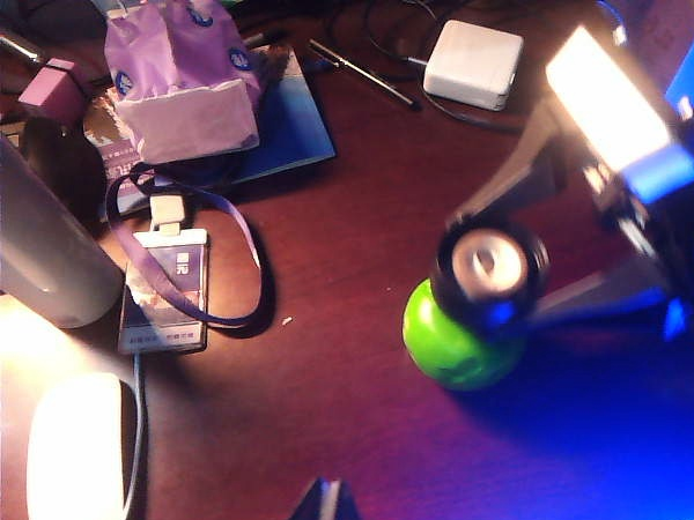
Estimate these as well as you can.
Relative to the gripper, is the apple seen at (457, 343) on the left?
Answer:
No.
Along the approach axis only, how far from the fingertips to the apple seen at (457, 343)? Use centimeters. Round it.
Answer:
19 cm.
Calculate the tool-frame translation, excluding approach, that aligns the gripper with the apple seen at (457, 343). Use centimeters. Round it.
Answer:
5 cm to the right / 10 cm down.
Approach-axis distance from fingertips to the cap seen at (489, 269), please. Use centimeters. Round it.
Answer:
19 cm.
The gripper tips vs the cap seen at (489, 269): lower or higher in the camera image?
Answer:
Lower.
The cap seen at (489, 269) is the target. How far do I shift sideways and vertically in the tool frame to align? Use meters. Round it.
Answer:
0.07 m to the right / 0.05 m down.
